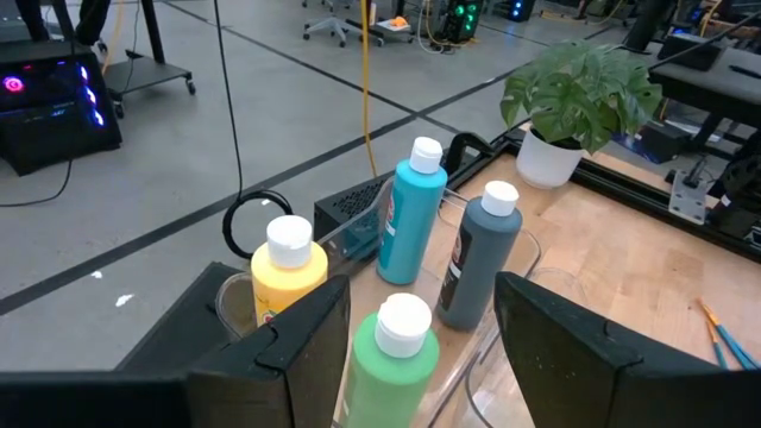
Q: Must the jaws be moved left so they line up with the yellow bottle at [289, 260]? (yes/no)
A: Yes
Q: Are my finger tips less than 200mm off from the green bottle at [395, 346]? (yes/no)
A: Yes
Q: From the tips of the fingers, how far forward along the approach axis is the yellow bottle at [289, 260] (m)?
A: 0.114
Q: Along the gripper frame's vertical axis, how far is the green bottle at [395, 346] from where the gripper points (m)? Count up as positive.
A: -0.073
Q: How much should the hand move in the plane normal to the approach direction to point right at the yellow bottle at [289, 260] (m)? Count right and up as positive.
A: (-0.068, -0.049)
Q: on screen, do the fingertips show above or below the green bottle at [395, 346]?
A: Above
